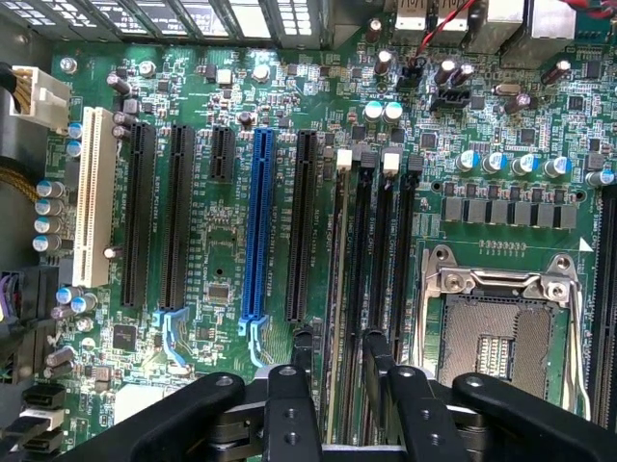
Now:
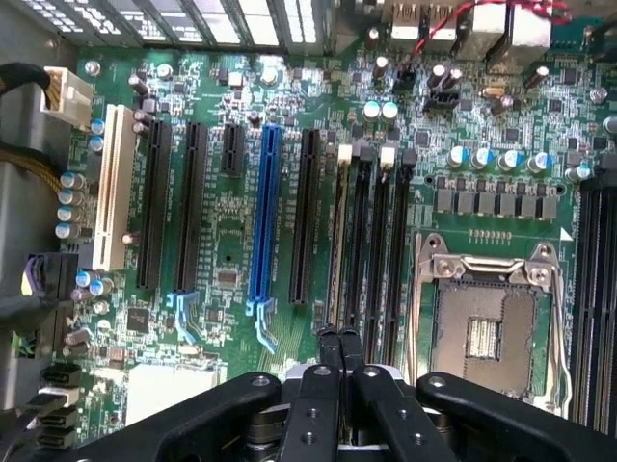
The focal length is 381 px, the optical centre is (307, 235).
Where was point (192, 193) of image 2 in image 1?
[179, 202]
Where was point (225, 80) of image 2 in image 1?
[213, 77]
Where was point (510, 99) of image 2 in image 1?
[526, 97]
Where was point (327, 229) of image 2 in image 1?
[325, 240]
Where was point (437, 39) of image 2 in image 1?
[446, 31]
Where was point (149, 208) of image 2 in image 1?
[133, 218]
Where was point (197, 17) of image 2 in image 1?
[178, 9]
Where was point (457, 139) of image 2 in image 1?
[467, 141]
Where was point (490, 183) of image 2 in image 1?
[503, 189]
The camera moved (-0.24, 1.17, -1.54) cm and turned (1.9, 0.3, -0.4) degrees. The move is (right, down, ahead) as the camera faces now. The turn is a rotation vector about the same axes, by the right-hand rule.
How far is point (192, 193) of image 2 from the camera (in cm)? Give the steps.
Match in image 1: (179, 202)
Lens distortion: small
Without the rotation = (179, 202) rotated by (-1.9, -0.3, 0.4) degrees = (177, 214)
Shift in y = 214 - 193 = 21 px
Pixels from centre = 214 - 235 = -21 px
Depth = (focal length * move down - pixels from centre * move ahead) / shift = (381 * 1.17 - (-21) * (-1.54)) / 21 = (445.77 - 32.34) / 21 = 413.43 / 21 = 19.7 cm
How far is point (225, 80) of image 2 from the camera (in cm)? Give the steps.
Match in image 1: (213, 77)
Lens distortion: small
Without the rotation = (213, 77) rotated by (-1.9, -0.3, 0.4) degrees = (213, 91)
Shift in x = 213 - 225 = -12 px
Pixels from centre = 213 - 307 = -94 px
Depth = (focal length * move right - pixels from centre * move ahead) / shift = (381 * (-0.24) - (-94) * (-1.54)) / (-12) = (-91.44 - 144.76) / (-12) = -236.2 / (-12) = 19.7 cm
